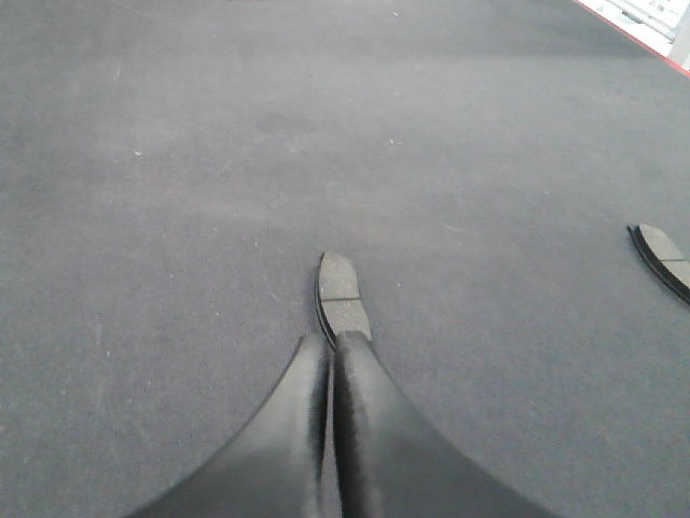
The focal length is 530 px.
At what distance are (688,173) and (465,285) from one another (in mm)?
397

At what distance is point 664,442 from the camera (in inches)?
14.86

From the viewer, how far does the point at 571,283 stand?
483 millimetres

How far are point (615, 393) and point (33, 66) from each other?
0.687m

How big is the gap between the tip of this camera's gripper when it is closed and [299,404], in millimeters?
36

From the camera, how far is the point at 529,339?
16.87 inches

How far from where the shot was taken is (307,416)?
0.271 feet

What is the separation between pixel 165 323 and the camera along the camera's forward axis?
1.279ft

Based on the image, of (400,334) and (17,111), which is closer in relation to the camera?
(400,334)

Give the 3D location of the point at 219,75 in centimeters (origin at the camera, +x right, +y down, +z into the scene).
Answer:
(-14.3, -20.5, 68.4)

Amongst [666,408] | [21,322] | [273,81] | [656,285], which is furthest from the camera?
[273,81]

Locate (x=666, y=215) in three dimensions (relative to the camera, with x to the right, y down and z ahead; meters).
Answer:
(0.364, -0.022, 0.584)

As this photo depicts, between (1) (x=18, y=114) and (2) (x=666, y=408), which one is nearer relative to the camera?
(2) (x=666, y=408)

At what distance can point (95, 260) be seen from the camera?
42.3 centimetres

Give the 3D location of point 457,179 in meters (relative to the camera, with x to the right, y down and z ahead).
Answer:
(0.137, -0.061, 0.580)

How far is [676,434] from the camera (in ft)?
1.257

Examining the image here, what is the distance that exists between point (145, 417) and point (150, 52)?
524 mm

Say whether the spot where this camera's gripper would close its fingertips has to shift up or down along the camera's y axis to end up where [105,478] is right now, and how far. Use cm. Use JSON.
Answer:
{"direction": "down", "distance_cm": 10.9}

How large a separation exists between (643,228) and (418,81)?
354mm

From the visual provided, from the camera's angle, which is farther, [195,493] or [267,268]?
[267,268]

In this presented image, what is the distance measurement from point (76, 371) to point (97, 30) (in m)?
0.548

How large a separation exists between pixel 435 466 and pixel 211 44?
0.759 metres

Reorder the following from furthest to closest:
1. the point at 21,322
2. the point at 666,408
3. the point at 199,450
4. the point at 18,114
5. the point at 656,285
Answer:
the point at 18,114, the point at 656,285, the point at 666,408, the point at 21,322, the point at 199,450

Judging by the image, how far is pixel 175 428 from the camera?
33.4 centimetres

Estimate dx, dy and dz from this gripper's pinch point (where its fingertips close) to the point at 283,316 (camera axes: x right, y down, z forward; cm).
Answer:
(-3.8, 3.2, 28.9)

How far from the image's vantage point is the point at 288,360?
0.382 metres

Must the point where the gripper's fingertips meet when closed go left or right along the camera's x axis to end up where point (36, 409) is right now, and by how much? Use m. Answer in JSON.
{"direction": "left", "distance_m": 0.181}
